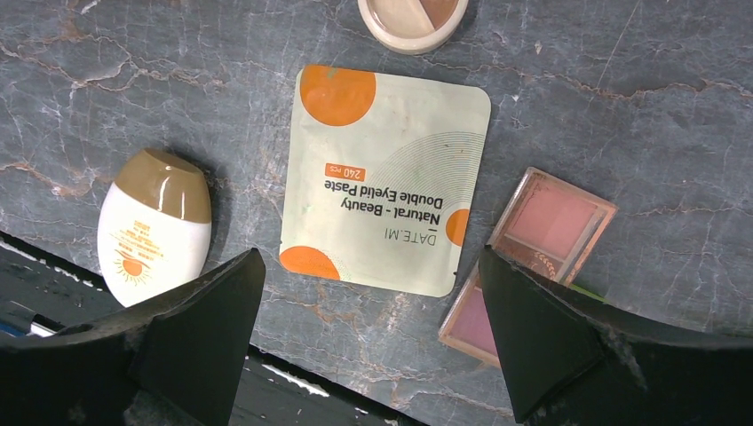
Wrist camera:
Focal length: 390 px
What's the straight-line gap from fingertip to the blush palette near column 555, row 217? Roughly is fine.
I'd put it at 10 centimeters.

